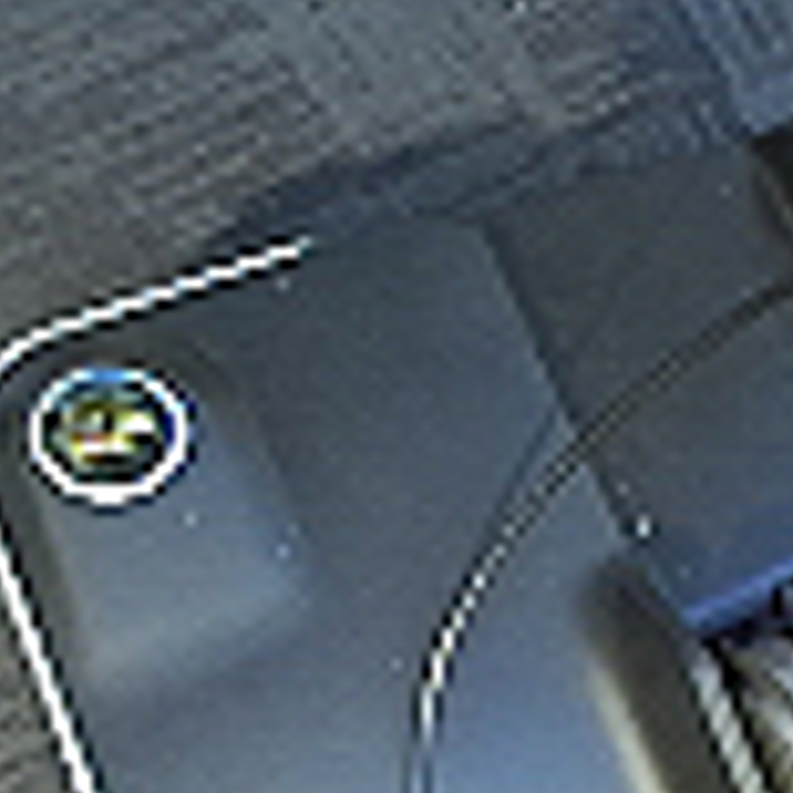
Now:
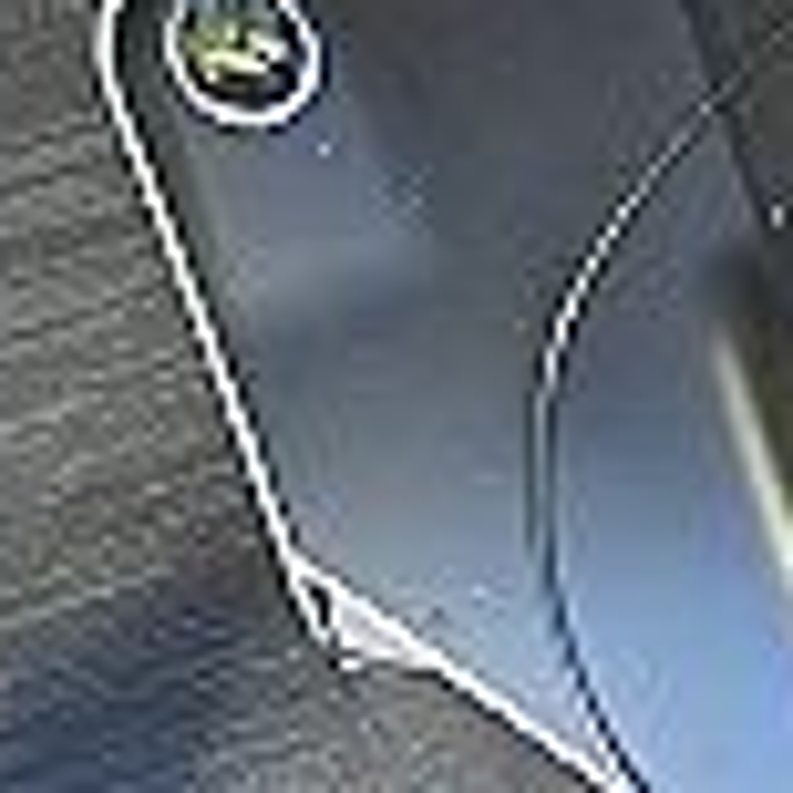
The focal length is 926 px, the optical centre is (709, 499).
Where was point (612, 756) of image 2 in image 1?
out of view
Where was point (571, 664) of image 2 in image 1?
out of view
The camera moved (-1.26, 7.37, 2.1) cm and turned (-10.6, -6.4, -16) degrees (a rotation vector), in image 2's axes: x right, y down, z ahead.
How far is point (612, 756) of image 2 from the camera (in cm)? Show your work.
Match in image 1: out of view, so can't triangulate
Estimated depth: about 38.9 cm
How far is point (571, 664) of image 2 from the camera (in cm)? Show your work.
Match in image 1: out of view, so can't triangulate
Estimated depth: about 38.5 cm
